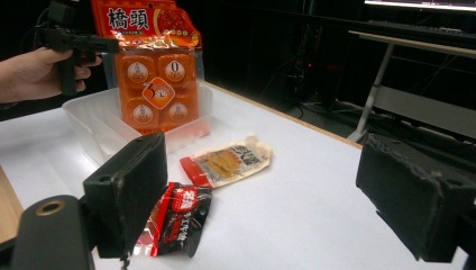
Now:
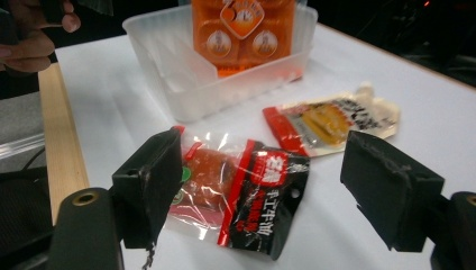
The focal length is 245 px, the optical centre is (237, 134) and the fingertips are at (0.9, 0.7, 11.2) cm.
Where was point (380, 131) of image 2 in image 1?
[260, 164]
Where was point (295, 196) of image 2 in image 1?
[202, 213]
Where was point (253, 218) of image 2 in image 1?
[174, 232]
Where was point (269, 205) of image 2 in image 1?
[185, 222]
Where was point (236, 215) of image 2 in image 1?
[162, 233]
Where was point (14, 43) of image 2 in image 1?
out of view
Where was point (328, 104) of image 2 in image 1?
[226, 150]
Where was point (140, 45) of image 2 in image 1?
[77, 120]
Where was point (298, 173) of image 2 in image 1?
[205, 199]
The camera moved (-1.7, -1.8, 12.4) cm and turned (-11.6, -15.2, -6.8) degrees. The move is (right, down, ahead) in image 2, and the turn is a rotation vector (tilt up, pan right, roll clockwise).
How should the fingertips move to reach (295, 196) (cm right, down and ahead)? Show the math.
Same point in image 1: (202, 213)
Lens distortion: small
With the camera's turn undone = (202, 213) rotated by (11.6, 15.2, 6.8) degrees = (262, 160)
Shift in y = 160 - 196 = -36 px
Pixels from centre = 160 - 134 = 26 px
Depth = (focal length × move down - pixels from centre × move ahead) / shift = (245 × (-1.8) - 26 × 12.4) / (-36) = (-441 - 322.4) / (-36) = -763.4 / (-36) = 21.2 cm
Right of the camera = (x - centre x) × depth / focal length = (295 - 237) × 21.2 / 245 = 5.0 cm
Down from the camera = (y - centre y) × depth / focal length = (196 - 134) × 21.2 / 245 = 5.4 cm
Offset = (right, down, depth) - fingertips = (5.0, 5.4, 21.2) - (0.9, 0.7, 11.2) = (4.1, 4.7, 10.0) cm
Would the fingertips close on that exact spot? no
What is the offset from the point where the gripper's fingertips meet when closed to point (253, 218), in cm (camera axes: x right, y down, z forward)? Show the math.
Same point in image 1: (174, 232)
Lens distortion: small
With the camera's turn undone = (174, 232) rotated by (11.6, 15.2, 6.8) degrees = (235, 172)
Shift in y = 172 - 218 = -46 px
Pixels from centre = 172 - 134 = 38 px
Depth = (focal length × move down - pixels from centre × move ahead) / shift = (245 × (-1.8) - 38 × 12.4) / (-46) = (-441 - 471.2) / (-46) = -912.2 / (-46) = 19.8 cm
Right of the camera = (x - centre x) × depth / focal length = (253 - 237) × 19.8 / 245 = 1.3 cm
Down from the camera = (y - centre y) × depth / focal length = (218 - 134) × 19.8 / 245 = 6.8 cm
Offset = (right, down, depth) - fingertips = (1.3, 6.8, 19.8) - (0.9, 0.7, 11.2) = (0.4, 6.1, 8.6) cm
Would the fingertips close on that exact spot? no
